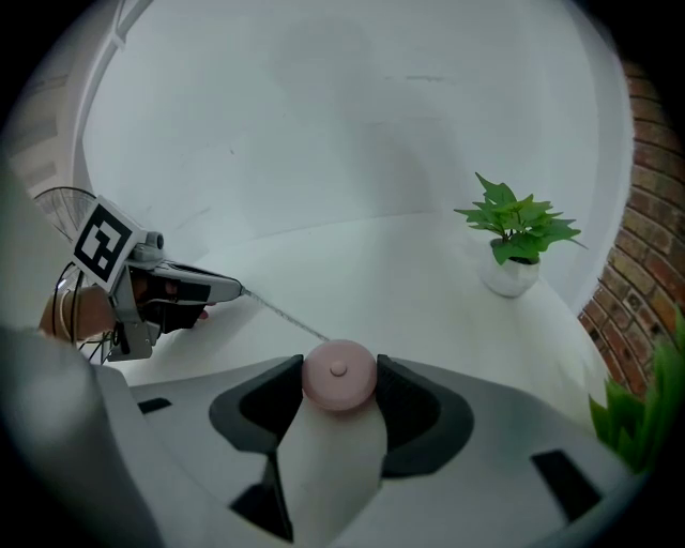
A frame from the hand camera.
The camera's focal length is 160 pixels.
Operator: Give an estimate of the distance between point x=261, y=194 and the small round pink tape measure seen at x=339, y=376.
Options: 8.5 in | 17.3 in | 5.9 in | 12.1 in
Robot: 17.3 in
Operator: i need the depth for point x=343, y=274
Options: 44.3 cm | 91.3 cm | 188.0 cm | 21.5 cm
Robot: 21.5 cm
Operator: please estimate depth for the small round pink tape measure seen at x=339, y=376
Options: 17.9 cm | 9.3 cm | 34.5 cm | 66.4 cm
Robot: 9.3 cm
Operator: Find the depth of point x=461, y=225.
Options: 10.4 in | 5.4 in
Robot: 10.4 in
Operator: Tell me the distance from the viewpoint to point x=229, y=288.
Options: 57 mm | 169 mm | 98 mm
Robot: 169 mm
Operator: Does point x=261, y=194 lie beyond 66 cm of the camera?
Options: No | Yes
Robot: No
